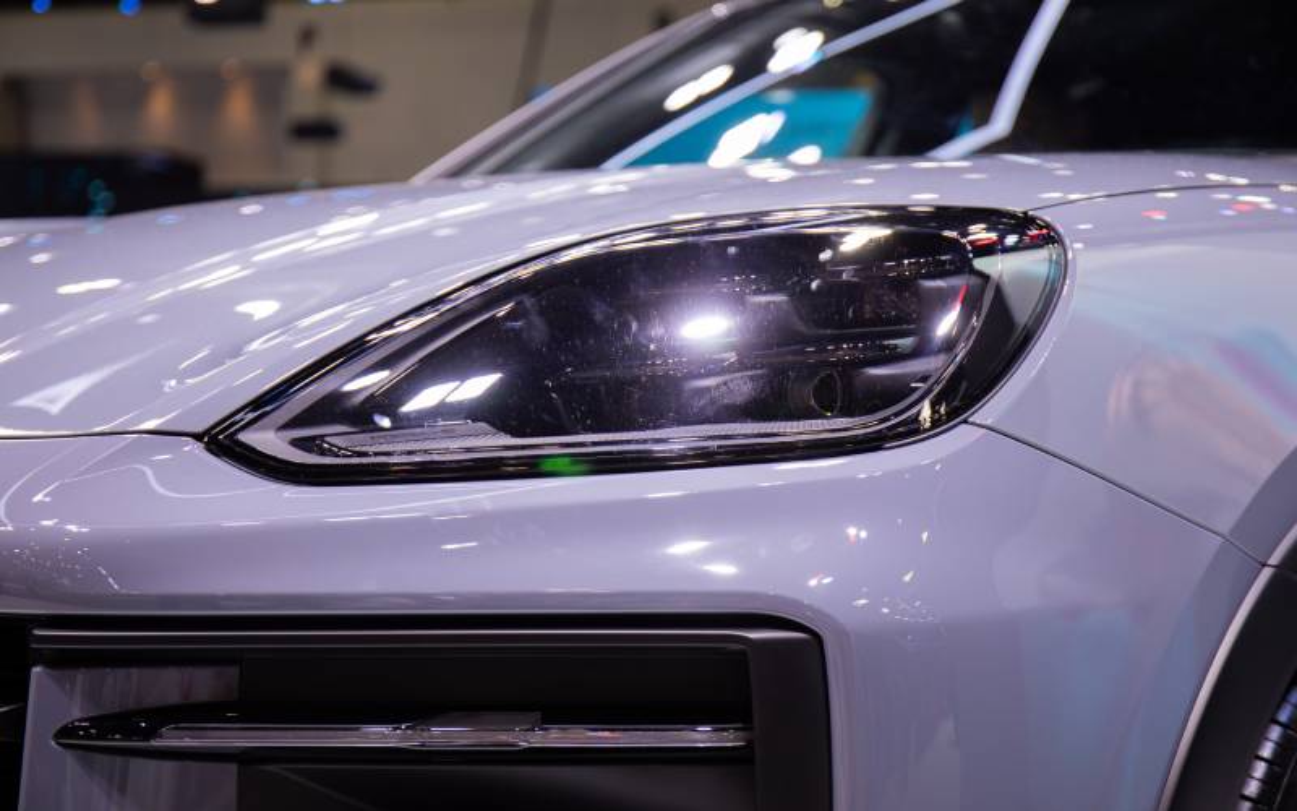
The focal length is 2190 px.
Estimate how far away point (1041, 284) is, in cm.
145.9
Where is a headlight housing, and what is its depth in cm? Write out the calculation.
Pixel: (673, 351)
Opposite edges: (213, 435), (1056, 279)
Span in pixels = sqrt((1056 - 213)^2 + (435 - 279)^2) = 857 px
Real span ≈ 57.1 cm
Distance = focal length * real span / span in pixels = 2190 * 57.1 / 857 = 145.9 cm
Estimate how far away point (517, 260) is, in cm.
152.1
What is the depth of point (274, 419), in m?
1.447
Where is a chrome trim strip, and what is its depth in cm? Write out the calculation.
Pixel: (396, 735)
Opposite edges: (55, 735), (751, 735)
Span in pixels = 751 - 55 = 696 px
Real span ≈ 44.9 cm
Distance = focal length * real span / span in pixels = 2190 * 44.9 / 696 = 141.3 cm
